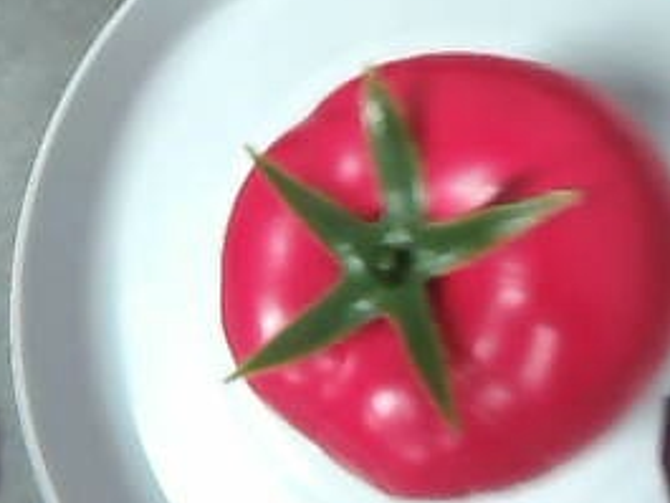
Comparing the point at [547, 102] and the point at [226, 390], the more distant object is the point at [226, 390].
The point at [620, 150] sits 19 centimetres from the camera.
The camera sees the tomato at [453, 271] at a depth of 18 centimetres.
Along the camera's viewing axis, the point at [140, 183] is 26 centimetres out.
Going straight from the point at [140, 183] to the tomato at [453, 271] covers 10 centimetres.
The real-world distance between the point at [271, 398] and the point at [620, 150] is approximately 7 centimetres.
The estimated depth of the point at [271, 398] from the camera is 20 centimetres.
